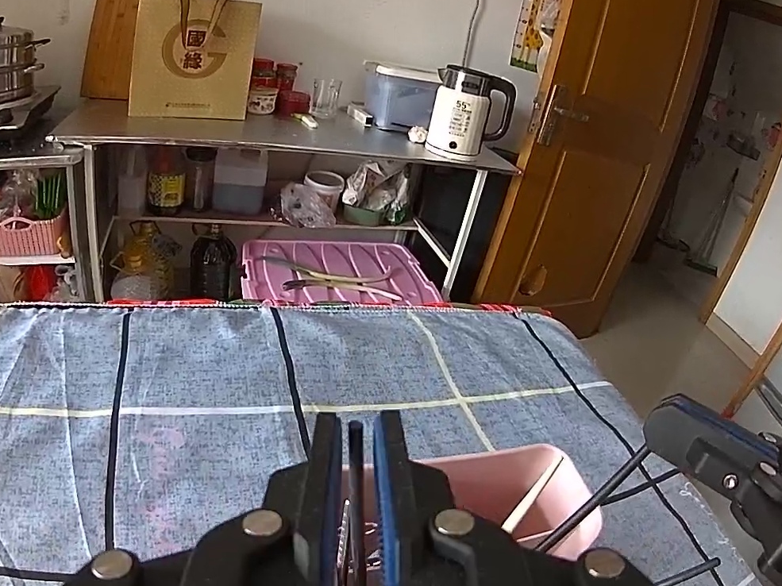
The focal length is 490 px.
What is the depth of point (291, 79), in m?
1.38
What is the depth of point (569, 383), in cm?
54.6
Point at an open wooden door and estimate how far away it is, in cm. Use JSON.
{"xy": [616, 73], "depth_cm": 122.3}
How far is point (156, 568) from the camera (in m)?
0.07
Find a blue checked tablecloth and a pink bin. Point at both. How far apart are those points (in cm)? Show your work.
Blue checked tablecloth: at (171, 391), depth ≈ 41.5 cm
Pink bin: at (338, 271), depth ≈ 140.4 cm
Offset across the image ≈ 20.4 cm
Depth offset = 140.4 − 41.5 = 98.9 cm
Straight-line distance = √(offset across the image² + depth offset²) = √(20.4² + 98.9²) = 101.0 cm
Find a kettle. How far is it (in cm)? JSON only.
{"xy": [469, 113], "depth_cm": 115.2}
